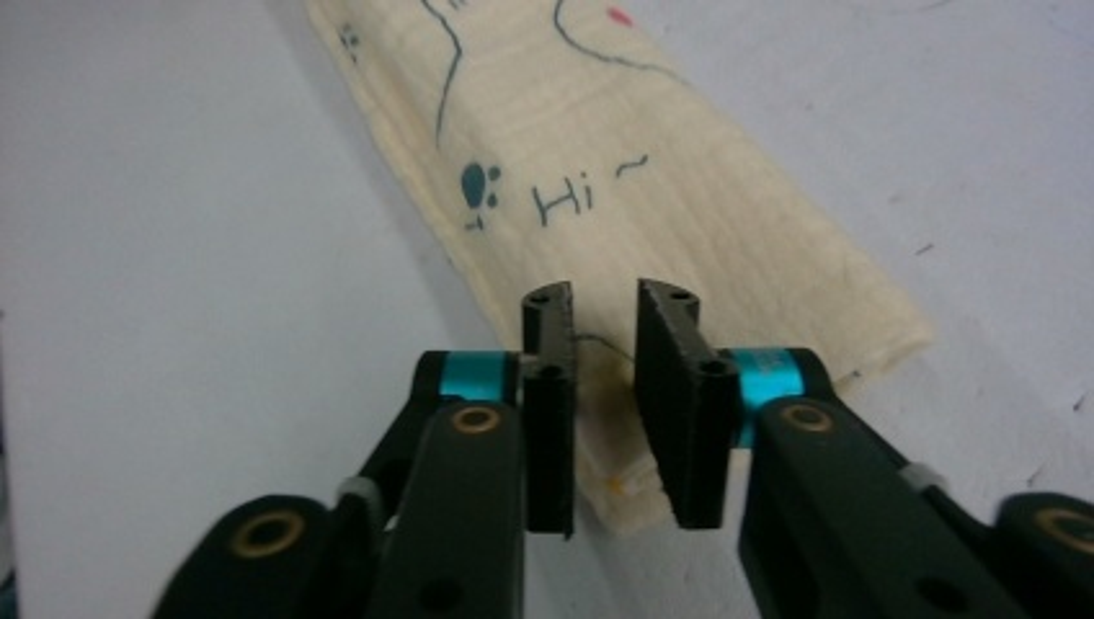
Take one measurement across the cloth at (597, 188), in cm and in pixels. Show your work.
Actual size ≈ 7.3 cm
Edge pixels: (462, 275), (719, 111)
Apparent size = √((719 - 462)² + (275 - 111)²) = 305 px
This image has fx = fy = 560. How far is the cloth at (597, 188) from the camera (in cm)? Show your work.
Distance = focal length × actual size / apparent size = 560 × 7.3 / 305 = 13.4 cm
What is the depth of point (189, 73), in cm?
19.7
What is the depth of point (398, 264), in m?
0.150
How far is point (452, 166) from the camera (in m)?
0.149
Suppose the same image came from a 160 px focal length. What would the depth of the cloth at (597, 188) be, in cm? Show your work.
Distance = focal length × actual size / apparent size = 160 × 7.3 / 305 = 3.8 cm
